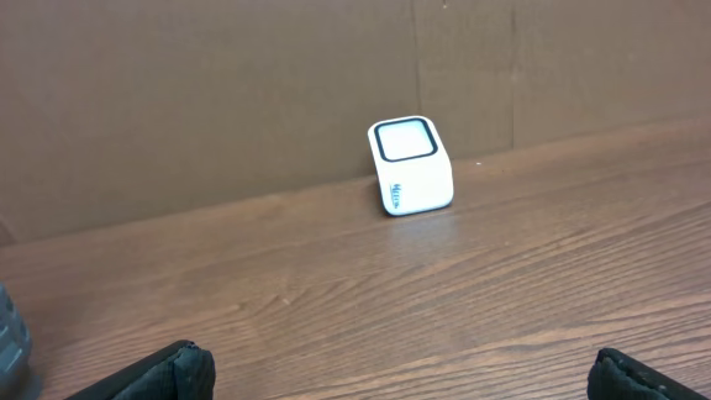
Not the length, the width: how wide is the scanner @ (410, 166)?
9.0 cm.

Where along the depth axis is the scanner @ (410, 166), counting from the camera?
48.7 cm.

